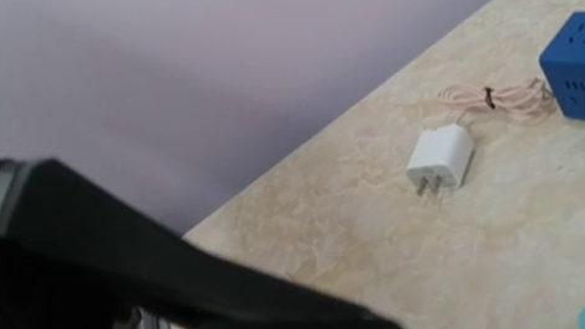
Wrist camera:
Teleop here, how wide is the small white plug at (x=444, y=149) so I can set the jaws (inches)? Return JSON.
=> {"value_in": 1.7}
